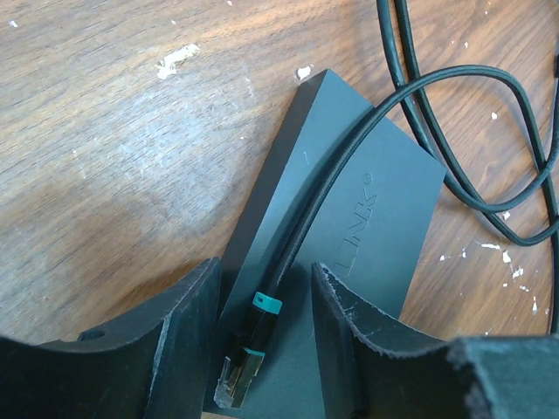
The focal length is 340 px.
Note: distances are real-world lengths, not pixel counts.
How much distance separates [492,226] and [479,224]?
1.8 cm

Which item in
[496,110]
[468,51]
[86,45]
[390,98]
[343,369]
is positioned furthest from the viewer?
[496,110]

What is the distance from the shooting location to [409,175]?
17.9 centimetres

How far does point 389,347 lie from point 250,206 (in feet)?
0.35

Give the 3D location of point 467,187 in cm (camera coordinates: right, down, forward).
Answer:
(13.1, -1.8, 24.2)

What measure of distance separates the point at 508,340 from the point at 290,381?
131mm

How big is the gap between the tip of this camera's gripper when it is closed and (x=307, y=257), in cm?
1.9

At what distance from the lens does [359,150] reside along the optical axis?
163 mm

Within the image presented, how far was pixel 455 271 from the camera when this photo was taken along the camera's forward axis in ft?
0.83

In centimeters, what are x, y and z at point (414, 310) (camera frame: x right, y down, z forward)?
(8.8, 6.7, 23.1)

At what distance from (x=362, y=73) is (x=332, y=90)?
0.196 feet

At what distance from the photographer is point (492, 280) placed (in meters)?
0.28

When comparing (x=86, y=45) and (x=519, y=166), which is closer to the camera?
(x=86, y=45)

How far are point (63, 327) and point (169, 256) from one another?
47 mm

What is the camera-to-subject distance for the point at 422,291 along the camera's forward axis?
0.23m

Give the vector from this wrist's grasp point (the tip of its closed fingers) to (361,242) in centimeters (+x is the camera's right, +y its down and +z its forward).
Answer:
(4.5, -1.0, 1.7)

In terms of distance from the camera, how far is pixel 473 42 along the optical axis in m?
0.26

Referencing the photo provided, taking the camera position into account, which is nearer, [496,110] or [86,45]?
[86,45]

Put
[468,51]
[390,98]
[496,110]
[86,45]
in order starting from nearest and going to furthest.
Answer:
1. [86,45]
2. [390,98]
3. [468,51]
4. [496,110]

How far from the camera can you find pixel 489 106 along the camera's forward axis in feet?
0.89

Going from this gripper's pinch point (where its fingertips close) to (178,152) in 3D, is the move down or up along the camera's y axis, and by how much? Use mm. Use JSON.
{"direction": "up", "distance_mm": 51}

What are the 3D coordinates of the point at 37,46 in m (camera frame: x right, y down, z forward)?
(-0.092, -0.061, 0.125)

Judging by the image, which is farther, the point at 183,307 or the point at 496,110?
the point at 496,110

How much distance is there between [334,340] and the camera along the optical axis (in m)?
0.08

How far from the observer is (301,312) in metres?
0.15

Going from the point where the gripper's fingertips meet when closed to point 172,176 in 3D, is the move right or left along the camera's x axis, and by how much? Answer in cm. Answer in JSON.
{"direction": "left", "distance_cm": 4.2}

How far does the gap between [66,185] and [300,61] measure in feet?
0.42
